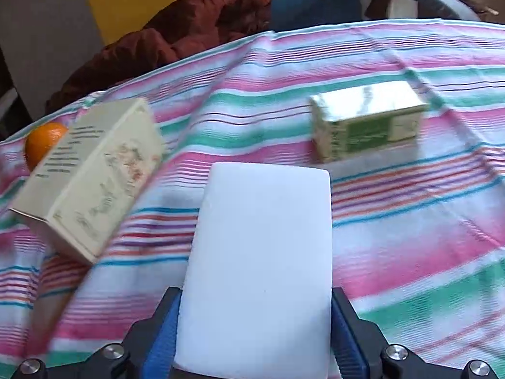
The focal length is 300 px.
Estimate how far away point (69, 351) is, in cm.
11.9
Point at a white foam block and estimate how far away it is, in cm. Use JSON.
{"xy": [256, 290], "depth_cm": 10.5}
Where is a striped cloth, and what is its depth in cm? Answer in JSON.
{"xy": [493, 240], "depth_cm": 12.0}
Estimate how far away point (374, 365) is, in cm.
6.8
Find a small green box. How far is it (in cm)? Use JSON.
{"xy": [366, 118], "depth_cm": 15.2}
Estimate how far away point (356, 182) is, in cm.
16.1
